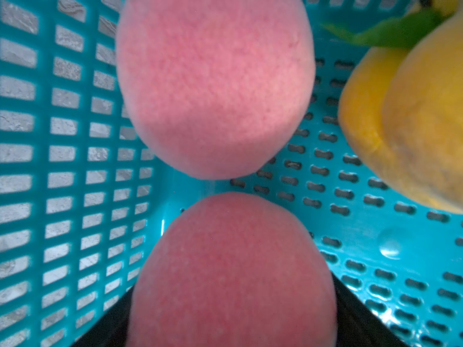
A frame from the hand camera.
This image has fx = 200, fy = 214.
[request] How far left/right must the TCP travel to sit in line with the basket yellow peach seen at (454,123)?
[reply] Around 1.8 inches right.
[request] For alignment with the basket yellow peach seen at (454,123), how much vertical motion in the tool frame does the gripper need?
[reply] Go 3.0 inches up.
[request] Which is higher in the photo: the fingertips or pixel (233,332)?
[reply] The fingertips are higher in the photo.
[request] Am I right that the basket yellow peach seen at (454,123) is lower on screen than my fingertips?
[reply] No.
